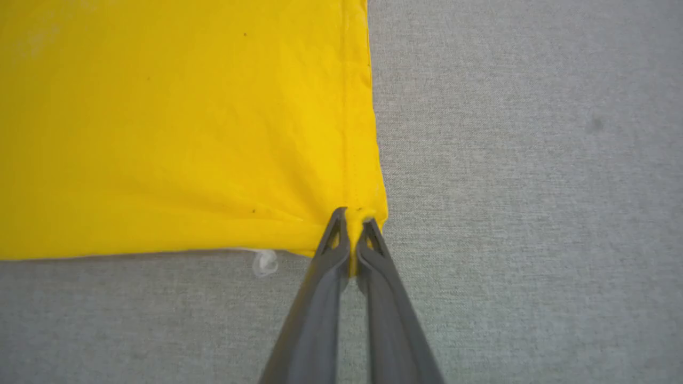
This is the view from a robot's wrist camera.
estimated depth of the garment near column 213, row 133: 0.146 meters.
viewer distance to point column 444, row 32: 0.177 meters.
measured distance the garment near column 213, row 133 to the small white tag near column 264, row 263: 0.078 meters.
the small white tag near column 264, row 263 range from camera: 0.126 meters.
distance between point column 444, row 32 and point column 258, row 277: 0.191 meters.
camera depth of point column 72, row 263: 0.131 meters.
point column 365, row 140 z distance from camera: 0.138 meters.
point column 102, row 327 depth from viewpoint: 0.121 meters.
